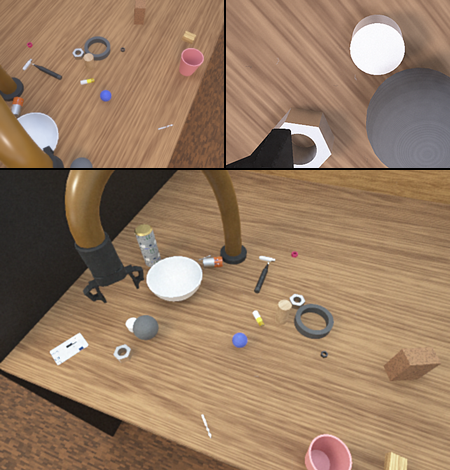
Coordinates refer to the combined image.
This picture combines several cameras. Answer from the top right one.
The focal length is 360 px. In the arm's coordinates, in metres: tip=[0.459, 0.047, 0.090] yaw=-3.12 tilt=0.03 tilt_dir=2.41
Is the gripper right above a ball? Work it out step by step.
Ball: at (420, 121)
Where the gripper would land: (394, 40)
Offset right in the picture ≈ 0.011 m
Offset up in the picture ≈ -0.031 m
Picture right, in the arm's axes = (cos(yaw), sin(yaw)) = (cos(-3.12), sin(-3.12)) = (-1.000, -0.022)
Picture up, in the arm's axes = (-sin(yaw), cos(yaw)) = (0.022, -1.000)
Move = offset right · picture right + offset up · picture up = 0.011 · (-1.000, -0.022) + (-0.031) · (0.022, -1.000) = (-0.012, 0.031) m
Target = tip + move = (0.459, 0.047) + (-0.012, 0.031) = (0.447, 0.078) m
Distance to move = √((-0.012)² + 0.031²) = 0.033 m
Lined up (within 0.02 m)? 0.033 ≥ 0.02, so no
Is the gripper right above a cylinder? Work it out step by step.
Cylinder: at (377, 45)
Where the gripper would land: (394, 40)
Offset right in the picture ≈ -0.011 m
Offset up in the picture ≈ -0.003 m
Picture right, in the arm's axes = (cos(yaw), sin(yaw)) = (cos(-3.12), sin(-3.12)) = (-1.000, -0.022)
Picture up, in the arm's axes = (-sin(yaw), cos(yaw)) = (0.022, -1.000)
Move = offset right · picture right + offset up · picture up = -0.011 · (-1.000, -0.022) + (-0.003) · (0.022, -1.000) = (0.011, 0.003) m
Target = tip + move = (0.459, 0.047) + (0.011, 0.003) = (0.470, 0.050) m
Distance to move = √(0.011² + 0.003²) = 0.011 m
Lined up (within 0.02 m)? 0.011 < 0.02, so yes
